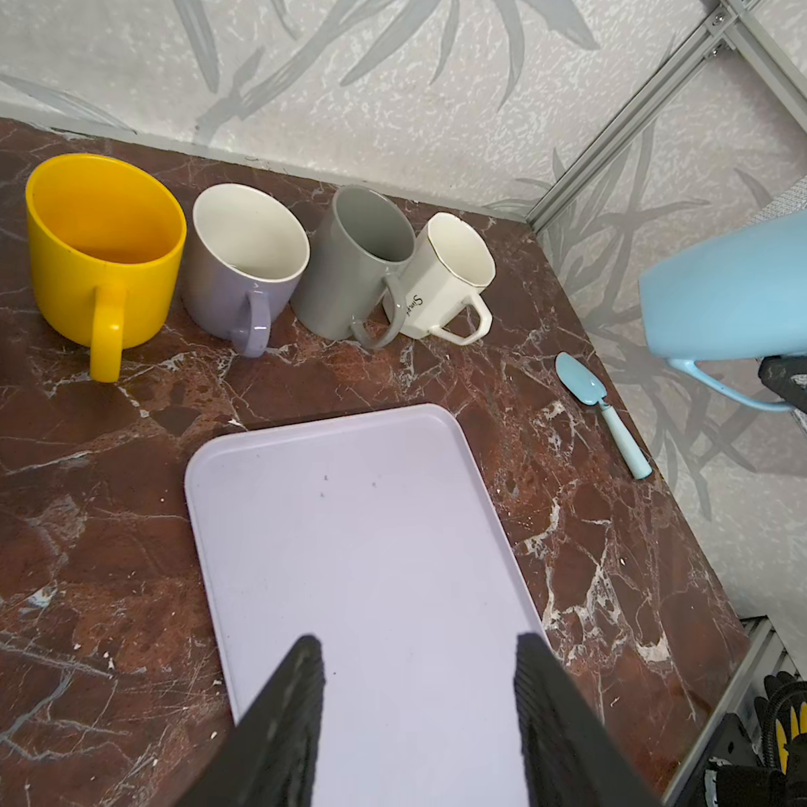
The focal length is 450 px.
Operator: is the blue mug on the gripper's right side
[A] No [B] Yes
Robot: [B]
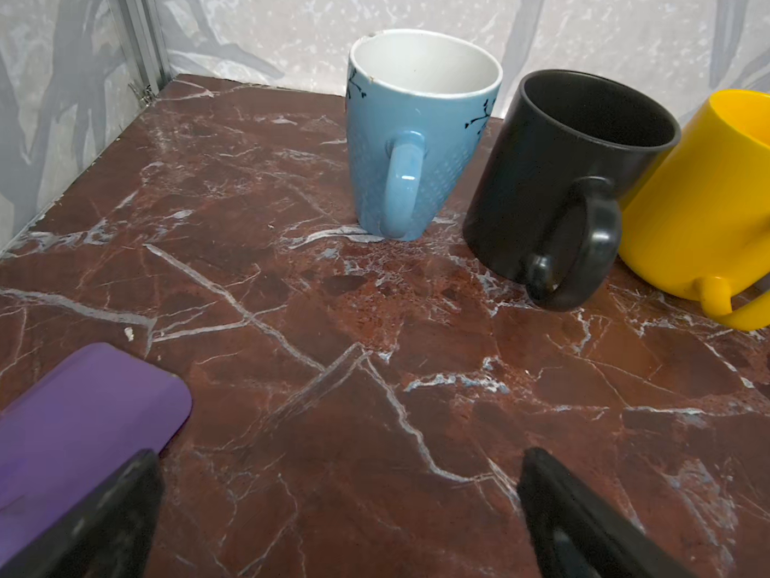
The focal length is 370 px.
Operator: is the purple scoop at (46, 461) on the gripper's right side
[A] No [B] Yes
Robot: [A]
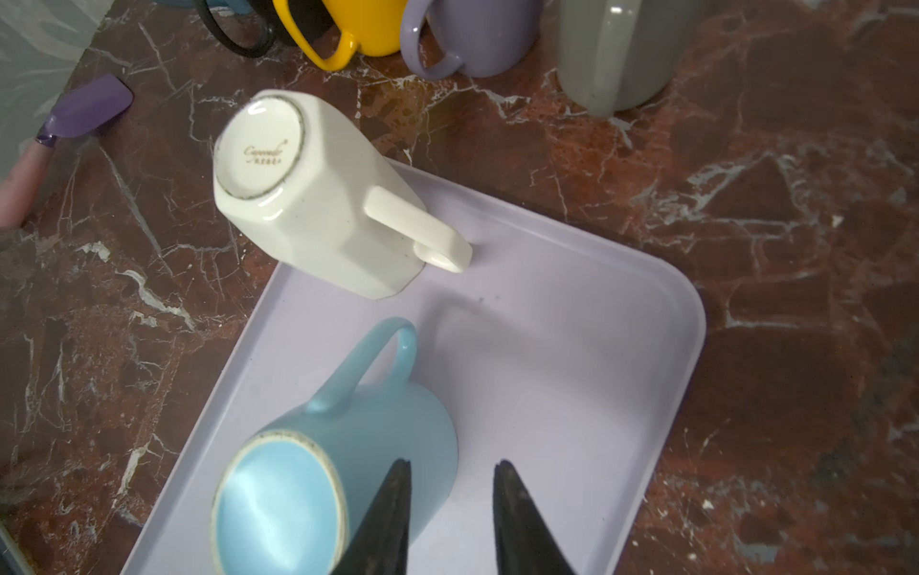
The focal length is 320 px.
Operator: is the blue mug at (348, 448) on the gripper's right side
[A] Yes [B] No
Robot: [B]
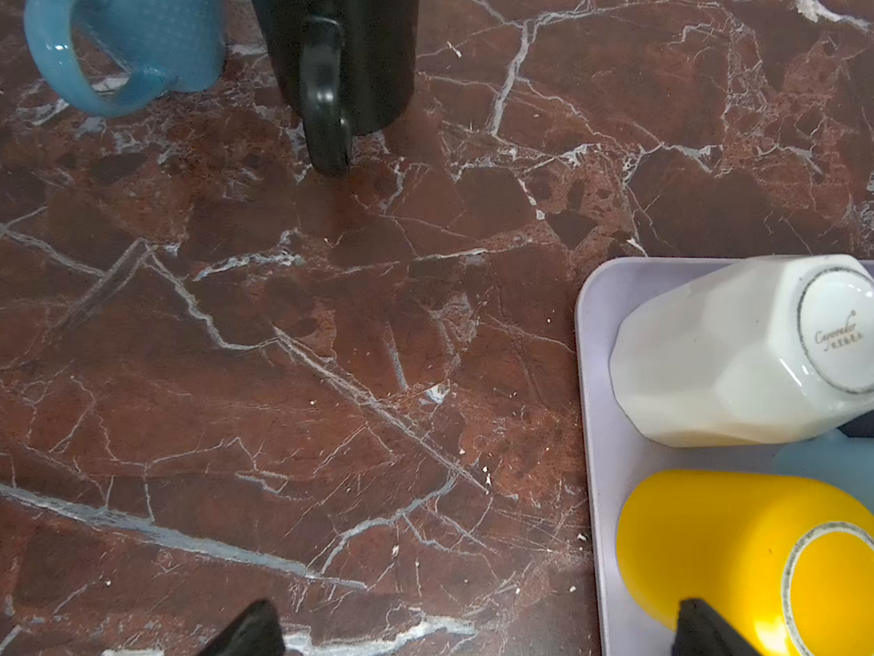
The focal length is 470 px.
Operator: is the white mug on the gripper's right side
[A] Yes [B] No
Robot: [A]
